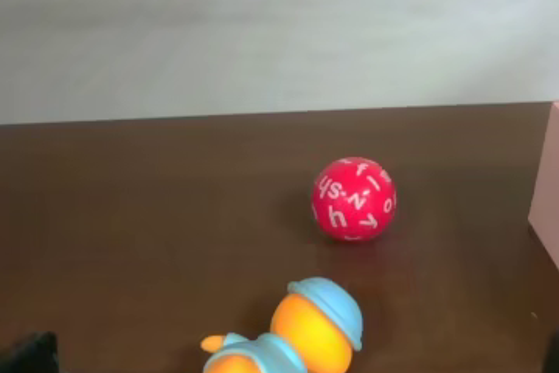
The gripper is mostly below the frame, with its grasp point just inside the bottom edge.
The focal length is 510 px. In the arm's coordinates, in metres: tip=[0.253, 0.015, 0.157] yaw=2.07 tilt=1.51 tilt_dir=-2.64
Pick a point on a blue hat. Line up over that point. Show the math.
Blue hat: pixel (326, 294)
Where the gripper would land: below the picture
Gap right in the picture ≈ 0.004 m
Gap up in the picture ≈ 0.150 m
Picture right, in the arm's axes = (cos(yaw), sin(yaw)) = (cos(2.07), sin(2.07)) = (-0.479, 0.878)
Picture up, in the arm's axes = (-sin(yaw), cos(yaw)) = (-0.878, -0.479)
Move = gap right * picture right + gap up * picture up = 0.004 * (-0.479, 0.878) + 0.150 * (-0.878, -0.479) = (-0.134, -0.068) m
Goal = tip + move = (0.253, 0.015) + (-0.134, -0.068) = (0.119, -0.053) m
Distance to move = sqrt((-0.134)^2 + (-0.068)^2) = 0.150 m
Already lined up (within 0.02 m)? 0.150 >= 0.02, so no
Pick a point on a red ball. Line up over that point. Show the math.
Red ball: pixel (354, 198)
Where the gripper would land: below the picture
Gap right in the picture ≈ 0.028 m
Gap up in the picture ≈ 0.247 m
Picture right, in the arm's axes = (cos(yaw), sin(yaw)) = (cos(2.07), sin(2.07)) = (-0.479, 0.878)
Picture up, in the arm's axes = (-sin(yaw), cos(yaw)) = (-0.878, -0.479)
Move = gap right * picture right + gap up * picture up = 0.028 * (-0.479, 0.878) + 0.247 * (-0.878, -0.479) = (-0.230, -0.094) m
Goal = tip + move = (0.253, 0.015) + (-0.230, -0.094) = (0.023, -0.079) m
Distance to move = sqrt((-0.230)^2 + (-0.094)^2) = 0.248 m
Already lined up (within 0.02 m)? 0.248 >= 0.02, so no
